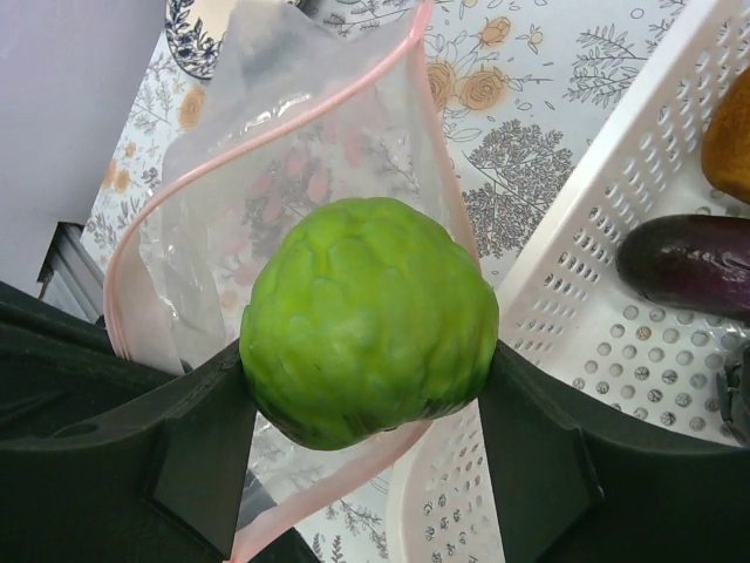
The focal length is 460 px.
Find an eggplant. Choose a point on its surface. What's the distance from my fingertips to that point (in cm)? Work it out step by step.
Where the fingertips would meet: pixel (371, 346), depth ~ 14.9 cm
Eggplant: pixel (681, 260), depth ~ 19.5 cm
Forward = object depth - fingertip depth = 19.5 - 14.9 = 4.6 cm
Right of the fingertips ~ 13.2 cm
Down from the fingertips ~ -3.0 cm
Straight-line distance = sqrt(forward**2 + right**2 + down**2) = sqrt(4.6**2 + 13.2**2 + (-3.0)**2) = 14.3 cm
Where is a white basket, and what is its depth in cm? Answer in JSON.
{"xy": [647, 358], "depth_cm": 23.6}
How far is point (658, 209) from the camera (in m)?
0.234
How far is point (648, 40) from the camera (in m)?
0.252
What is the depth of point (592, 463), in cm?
6.7
